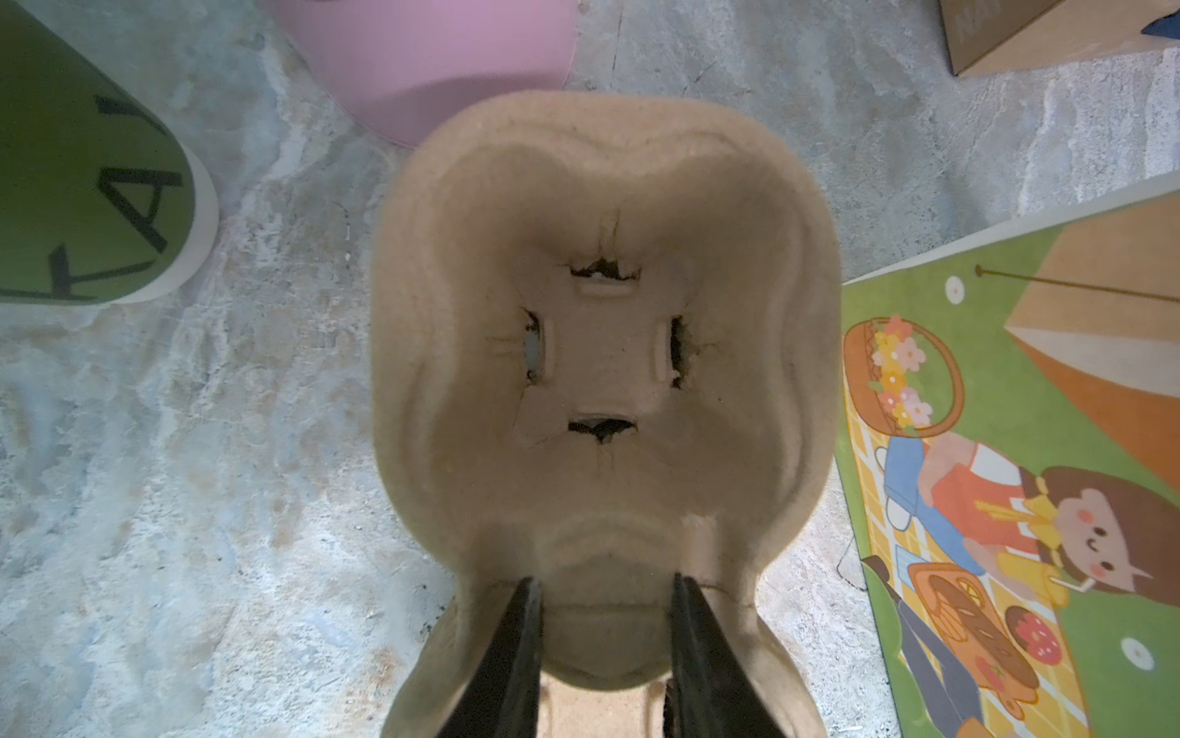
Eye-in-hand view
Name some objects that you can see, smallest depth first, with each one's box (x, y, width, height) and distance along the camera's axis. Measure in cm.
illustrated picnic box: [837, 173, 343, 565]; 11.1 cm
pink cup: [264, 0, 312, 146]; 11.6 cm

